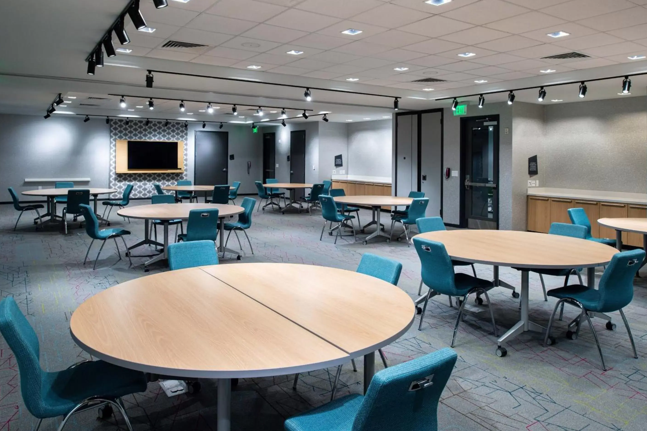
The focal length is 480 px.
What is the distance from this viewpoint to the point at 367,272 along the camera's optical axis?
3.39 meters

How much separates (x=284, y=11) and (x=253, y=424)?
3616mm

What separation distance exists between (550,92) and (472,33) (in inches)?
176

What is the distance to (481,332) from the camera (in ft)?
14.3

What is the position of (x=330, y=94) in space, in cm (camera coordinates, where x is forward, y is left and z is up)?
(980, -14, 248)

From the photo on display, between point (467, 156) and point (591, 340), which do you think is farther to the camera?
point (467, 156)

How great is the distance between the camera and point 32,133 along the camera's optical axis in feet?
51.6

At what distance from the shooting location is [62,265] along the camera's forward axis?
22.8 feet

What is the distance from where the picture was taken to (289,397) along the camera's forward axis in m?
3.17

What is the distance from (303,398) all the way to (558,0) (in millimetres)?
3926

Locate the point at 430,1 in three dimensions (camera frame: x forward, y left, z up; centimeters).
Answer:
(426, -95, 190)

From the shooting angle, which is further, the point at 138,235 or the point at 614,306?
the point at 138,235

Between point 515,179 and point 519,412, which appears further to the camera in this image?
point 515,179

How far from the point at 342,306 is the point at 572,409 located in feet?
5.65

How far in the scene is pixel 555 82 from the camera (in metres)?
7.84

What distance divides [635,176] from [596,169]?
79cm

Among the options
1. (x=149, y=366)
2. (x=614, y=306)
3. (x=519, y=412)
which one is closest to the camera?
(x=149, y=366)

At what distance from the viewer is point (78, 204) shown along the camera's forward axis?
31.7 feet

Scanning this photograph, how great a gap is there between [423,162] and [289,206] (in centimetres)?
490

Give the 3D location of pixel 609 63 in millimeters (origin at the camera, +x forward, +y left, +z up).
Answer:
(6777, -4066, 2161)

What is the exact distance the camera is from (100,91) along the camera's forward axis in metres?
9.85

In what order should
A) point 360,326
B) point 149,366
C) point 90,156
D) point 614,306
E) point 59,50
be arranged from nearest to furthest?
point 149,366 → point 360,326 → point 614,306 → point 59,50 → point 90,156

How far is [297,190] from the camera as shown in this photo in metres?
18.0
